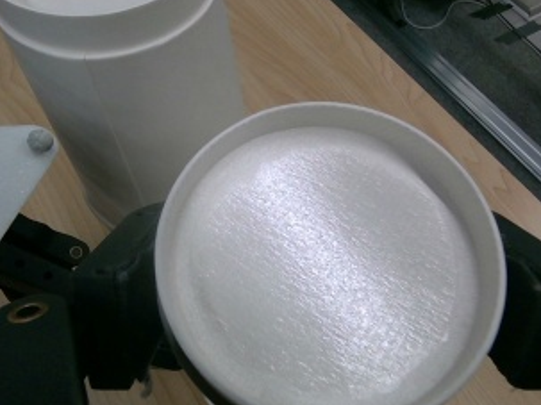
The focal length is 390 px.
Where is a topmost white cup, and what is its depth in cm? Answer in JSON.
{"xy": [329, 268], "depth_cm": 7.4}
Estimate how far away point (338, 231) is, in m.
0.077
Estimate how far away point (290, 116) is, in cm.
8.4
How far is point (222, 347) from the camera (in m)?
0.068
